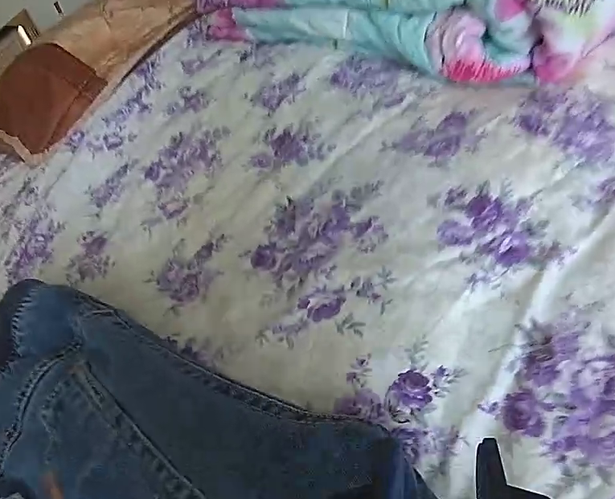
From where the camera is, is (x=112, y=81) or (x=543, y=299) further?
(x=112, y=81)

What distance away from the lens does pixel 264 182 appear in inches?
12.09

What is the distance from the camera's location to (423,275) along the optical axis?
0.697ft

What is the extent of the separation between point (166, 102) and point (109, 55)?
0.543 feet

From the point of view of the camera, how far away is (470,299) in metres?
0.200

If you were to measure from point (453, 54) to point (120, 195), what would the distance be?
0.851ft

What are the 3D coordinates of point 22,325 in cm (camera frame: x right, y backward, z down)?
(-16.3, -24.4, 3.3)

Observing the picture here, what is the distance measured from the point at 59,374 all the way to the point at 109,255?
0.125 m

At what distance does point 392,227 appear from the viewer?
0.236 m

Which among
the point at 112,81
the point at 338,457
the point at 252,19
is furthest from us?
the point at 112,81

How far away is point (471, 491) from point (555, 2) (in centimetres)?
25.7

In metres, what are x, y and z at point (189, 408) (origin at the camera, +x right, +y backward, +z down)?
(-0.050, -0.190, 0.061)

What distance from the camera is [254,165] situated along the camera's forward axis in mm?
323

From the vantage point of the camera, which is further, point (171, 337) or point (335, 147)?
point (335, 147)

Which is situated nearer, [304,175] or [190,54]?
[304,175]

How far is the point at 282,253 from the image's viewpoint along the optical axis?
26.0 cm

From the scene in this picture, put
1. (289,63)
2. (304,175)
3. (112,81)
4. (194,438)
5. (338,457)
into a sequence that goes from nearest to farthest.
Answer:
1. (338,457)
2. (194,438)
3. (304,175)
4. (289,63)
5. (112,81)

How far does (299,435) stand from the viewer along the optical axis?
16.9 centimetres

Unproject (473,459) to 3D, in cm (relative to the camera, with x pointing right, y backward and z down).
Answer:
(6.0, -16.4, 7.8)

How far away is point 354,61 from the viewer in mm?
369

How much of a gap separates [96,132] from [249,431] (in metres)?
0.390

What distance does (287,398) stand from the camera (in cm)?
20.0

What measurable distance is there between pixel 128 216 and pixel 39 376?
153mm
